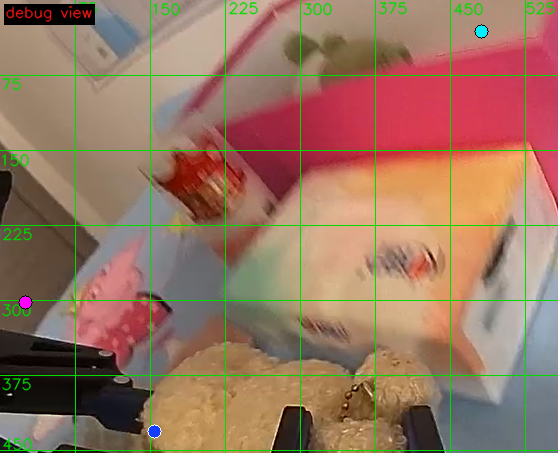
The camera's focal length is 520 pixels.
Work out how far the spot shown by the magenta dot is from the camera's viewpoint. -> Close to 141.8 cm.
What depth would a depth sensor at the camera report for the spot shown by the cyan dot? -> I'd say 33.0 cm.
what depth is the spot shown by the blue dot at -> The depth is 14.1 cm.
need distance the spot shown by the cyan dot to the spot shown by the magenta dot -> That's roughly 145.3 cm.
